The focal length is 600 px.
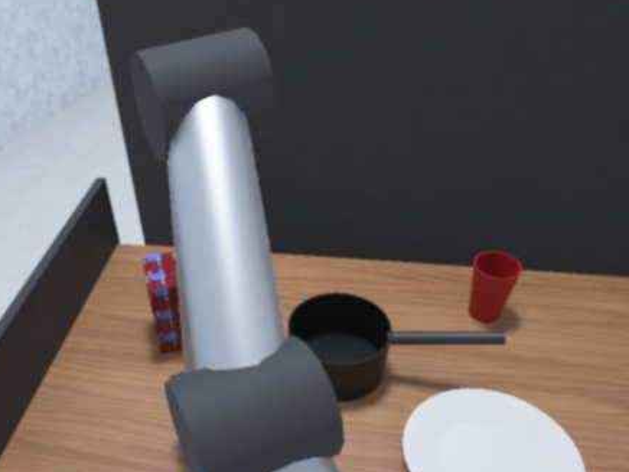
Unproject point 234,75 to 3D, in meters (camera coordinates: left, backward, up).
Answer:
(0.061, -0.460, 0.118)

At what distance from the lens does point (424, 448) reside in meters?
0.92

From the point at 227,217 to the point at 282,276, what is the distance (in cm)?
85.2

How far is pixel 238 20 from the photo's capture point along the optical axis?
48.41 inches

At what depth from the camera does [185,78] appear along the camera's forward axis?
44.5 centimetres

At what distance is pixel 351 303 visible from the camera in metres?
1.08

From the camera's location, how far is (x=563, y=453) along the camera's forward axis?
0.92 m

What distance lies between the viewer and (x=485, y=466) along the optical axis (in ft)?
2.99

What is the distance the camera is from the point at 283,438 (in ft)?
1.15

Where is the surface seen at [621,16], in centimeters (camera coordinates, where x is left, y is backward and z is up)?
(-51.7, -119.3, 37.1)

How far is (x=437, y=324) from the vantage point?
1.16 m

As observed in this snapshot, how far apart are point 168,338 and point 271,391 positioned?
0.74m

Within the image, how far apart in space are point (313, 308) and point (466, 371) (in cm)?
27.8

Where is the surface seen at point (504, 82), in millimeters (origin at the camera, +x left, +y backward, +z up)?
(-352, -1271, 286)

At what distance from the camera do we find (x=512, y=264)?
113.8 centimetres
